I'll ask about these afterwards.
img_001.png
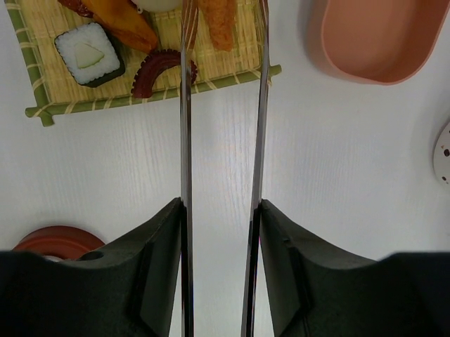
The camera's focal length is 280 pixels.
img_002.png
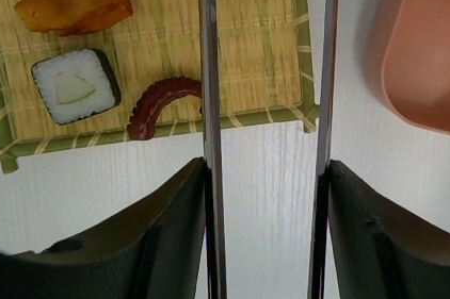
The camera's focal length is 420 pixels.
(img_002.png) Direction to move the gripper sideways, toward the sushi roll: left.
